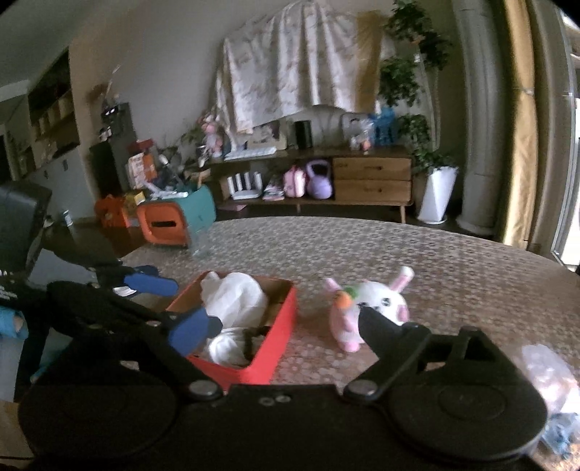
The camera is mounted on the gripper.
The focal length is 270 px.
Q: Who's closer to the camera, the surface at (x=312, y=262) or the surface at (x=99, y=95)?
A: surface at (x=312, y=262)
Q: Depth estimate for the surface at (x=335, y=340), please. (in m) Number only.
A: 0.38
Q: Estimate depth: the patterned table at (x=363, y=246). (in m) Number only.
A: 0.60
